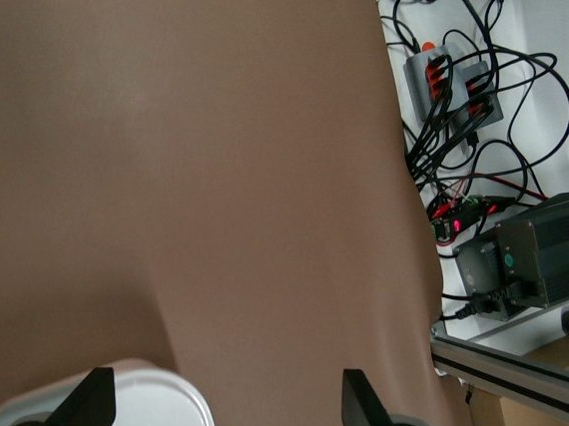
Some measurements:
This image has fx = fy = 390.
box (x, y): (145, 425)
